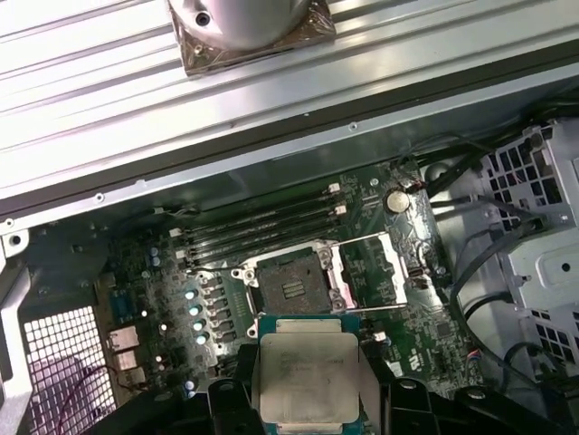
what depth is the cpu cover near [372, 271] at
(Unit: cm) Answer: 32.8 centimeters.
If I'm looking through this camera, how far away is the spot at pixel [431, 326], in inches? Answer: 12.7 inches.
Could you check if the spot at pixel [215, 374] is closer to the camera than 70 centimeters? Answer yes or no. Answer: Yes.
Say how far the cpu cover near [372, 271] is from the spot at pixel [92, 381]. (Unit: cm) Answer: 24.4 centimeters.
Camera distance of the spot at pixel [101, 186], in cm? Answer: 18.8 centimeters.
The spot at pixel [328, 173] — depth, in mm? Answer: 328 millimeters.
